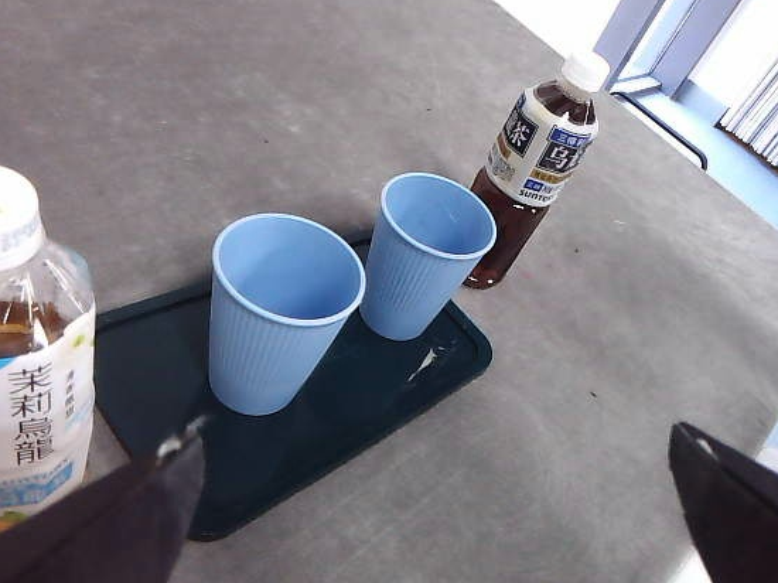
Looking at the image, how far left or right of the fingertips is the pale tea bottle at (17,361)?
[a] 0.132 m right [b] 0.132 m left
b
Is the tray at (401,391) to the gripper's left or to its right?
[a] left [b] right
a
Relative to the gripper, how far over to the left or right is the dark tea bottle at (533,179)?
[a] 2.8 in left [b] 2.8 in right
b
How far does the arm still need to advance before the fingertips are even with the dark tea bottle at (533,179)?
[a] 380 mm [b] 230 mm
a
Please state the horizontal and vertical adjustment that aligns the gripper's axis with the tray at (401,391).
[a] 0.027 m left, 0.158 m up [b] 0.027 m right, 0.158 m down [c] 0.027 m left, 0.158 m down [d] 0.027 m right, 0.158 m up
c
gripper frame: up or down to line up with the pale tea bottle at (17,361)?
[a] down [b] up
a
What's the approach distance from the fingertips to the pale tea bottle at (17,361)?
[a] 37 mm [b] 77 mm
b
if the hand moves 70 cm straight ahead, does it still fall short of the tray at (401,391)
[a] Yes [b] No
b
